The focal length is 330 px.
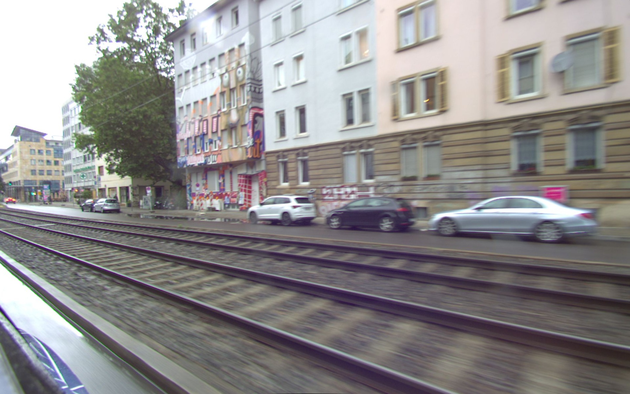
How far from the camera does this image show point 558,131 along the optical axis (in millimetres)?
12690

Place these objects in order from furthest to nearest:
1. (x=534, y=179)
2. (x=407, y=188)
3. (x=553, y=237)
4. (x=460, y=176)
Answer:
(x=407, y=188)
(x=460, y=176)
(x=534, y=179)
(x=553, y=237)

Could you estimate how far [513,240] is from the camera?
10.2 meters

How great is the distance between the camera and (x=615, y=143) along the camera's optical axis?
11.7 metres

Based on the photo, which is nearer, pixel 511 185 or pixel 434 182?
pixel 511 185

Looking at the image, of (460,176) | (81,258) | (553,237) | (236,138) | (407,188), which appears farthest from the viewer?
(236,138)

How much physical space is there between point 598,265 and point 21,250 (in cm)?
1487

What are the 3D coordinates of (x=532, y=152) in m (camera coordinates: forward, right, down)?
(13.57, 9.22, -1.75)

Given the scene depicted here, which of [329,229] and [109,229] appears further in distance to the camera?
[109,229]

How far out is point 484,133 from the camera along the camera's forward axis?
1437 centimetres

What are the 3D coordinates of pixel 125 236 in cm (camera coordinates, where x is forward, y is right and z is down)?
(1337, -753, 162)

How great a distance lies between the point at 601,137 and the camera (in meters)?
12.1

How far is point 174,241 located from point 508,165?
1347 centimetres

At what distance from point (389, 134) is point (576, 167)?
25.6 ft

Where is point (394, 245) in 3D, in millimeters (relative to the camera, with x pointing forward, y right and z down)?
(8253, 2129, 1225)

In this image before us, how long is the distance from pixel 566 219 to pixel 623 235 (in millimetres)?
2368

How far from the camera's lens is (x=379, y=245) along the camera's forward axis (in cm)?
856

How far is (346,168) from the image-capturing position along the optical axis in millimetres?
19292

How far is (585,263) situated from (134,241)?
1250 cm

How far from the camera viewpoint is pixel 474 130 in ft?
47.7

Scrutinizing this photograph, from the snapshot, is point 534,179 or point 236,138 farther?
point 236,138

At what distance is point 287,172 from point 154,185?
26399 mm

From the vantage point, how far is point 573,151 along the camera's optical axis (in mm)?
12710
